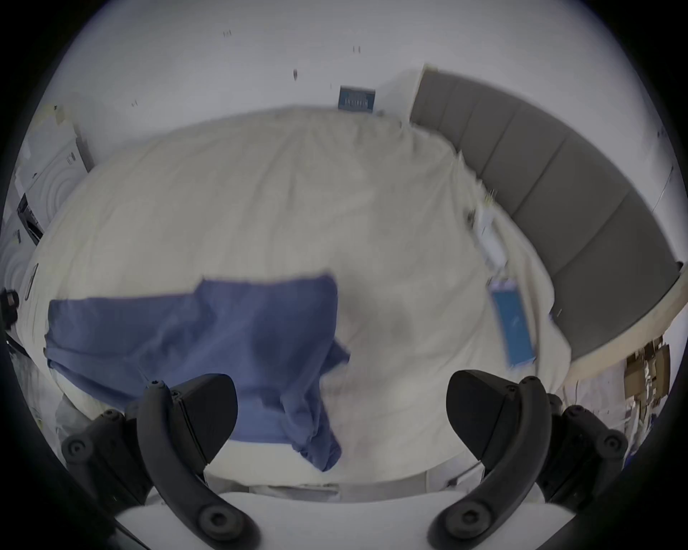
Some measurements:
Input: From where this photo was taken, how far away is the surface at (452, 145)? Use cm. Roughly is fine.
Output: 50
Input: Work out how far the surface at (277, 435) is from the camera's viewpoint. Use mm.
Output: 160
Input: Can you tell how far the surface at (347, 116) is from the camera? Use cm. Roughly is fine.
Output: 63
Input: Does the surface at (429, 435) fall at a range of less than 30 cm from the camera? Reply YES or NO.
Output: YES
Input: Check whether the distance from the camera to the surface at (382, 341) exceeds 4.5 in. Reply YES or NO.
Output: YES
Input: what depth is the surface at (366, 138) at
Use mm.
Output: 498
